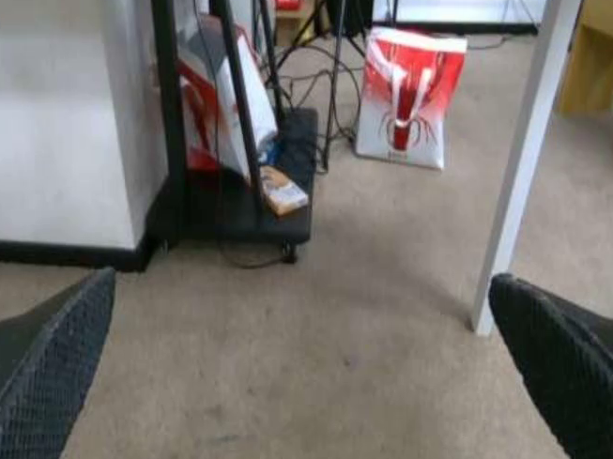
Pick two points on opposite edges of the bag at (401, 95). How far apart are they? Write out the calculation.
Actual size ≈ 26.2 cm
Edges: (362, 89), (448, 103)
Apparent size = √((448 - 362)² + (103 - 89)²) = 87 px
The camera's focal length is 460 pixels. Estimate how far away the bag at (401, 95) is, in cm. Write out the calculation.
Depth = focal length · actual size / apparent size = 460 · 26.2 / 87 = 138.5 cm
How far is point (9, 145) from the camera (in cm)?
102.9
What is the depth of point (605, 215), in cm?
128.6
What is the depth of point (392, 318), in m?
1.005
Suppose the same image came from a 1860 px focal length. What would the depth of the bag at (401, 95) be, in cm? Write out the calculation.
Depth = focal length · actual size / apparent size = 1860 · 26.2 / 87 = 560.1 cm
